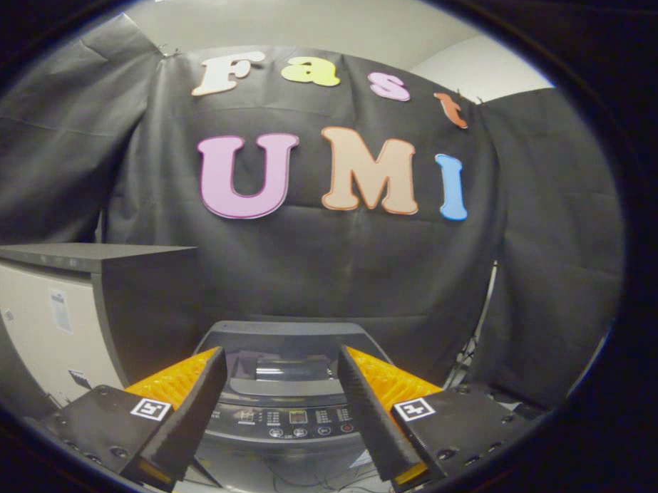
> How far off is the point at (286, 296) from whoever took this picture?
That's 0.657 m.
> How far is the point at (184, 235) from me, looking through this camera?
That's 0.594 m.
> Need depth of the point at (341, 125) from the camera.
Depth: 0.645 m.
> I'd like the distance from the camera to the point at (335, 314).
0.687 m from the camera.
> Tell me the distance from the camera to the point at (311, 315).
About 0.675 m.
